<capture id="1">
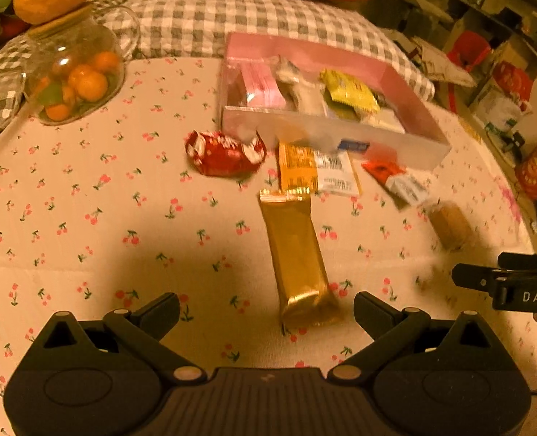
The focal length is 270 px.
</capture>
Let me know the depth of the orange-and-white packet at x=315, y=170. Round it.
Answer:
23 cm
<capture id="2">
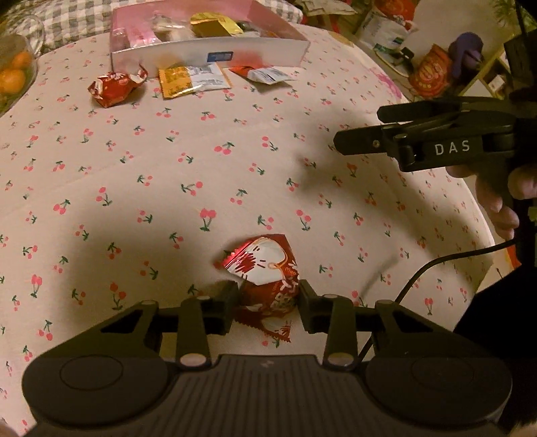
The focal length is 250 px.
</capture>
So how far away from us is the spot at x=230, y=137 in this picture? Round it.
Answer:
22 cm
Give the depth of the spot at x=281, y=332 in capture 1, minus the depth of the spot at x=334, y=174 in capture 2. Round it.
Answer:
-7 cm
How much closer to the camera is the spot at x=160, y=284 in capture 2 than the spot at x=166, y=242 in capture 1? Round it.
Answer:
3 cm
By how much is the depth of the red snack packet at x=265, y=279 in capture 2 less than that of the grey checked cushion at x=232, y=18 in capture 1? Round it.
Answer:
18 cm
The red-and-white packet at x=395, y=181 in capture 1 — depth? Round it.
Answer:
24 cm
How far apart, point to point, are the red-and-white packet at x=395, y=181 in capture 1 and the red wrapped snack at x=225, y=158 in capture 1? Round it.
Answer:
16 cm
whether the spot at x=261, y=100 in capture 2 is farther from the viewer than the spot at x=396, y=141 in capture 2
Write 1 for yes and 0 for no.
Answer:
1
